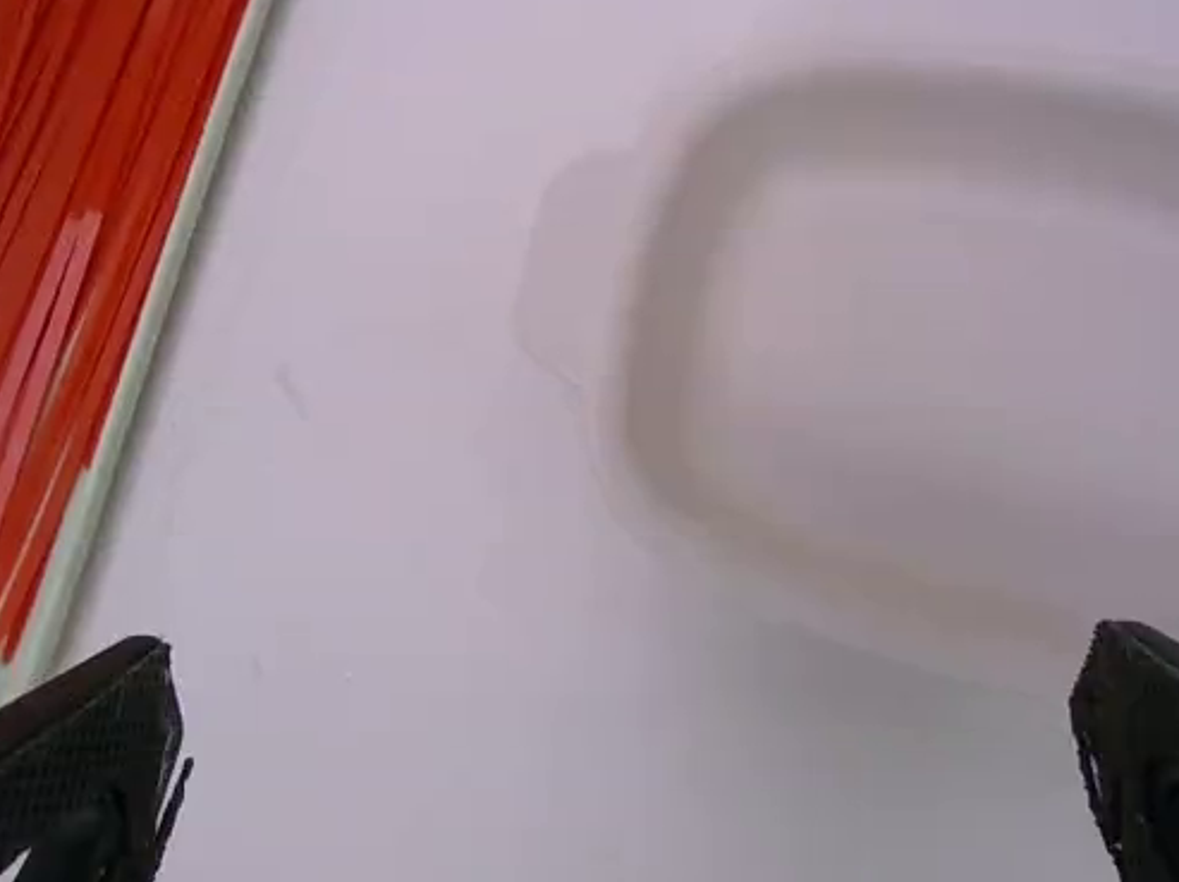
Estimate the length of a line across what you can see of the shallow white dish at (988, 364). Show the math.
True size: about 14.7 cm
Edges: (954, 72), (954, 672)
Size in pixels = 672 - 72 = 600 px
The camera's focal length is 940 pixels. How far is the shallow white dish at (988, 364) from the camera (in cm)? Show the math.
Depth = focal length * true size / size in pixels = 940 * 14.7 / 600 = 23.0 cm
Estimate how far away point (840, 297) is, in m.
0.264
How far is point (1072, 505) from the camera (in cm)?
24.2
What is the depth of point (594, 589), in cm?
26.2
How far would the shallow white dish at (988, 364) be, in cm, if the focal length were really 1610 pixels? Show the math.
Depth = focal length * true size / size in pixels = 1610 * 14.7 / 600 = 39.4 cm
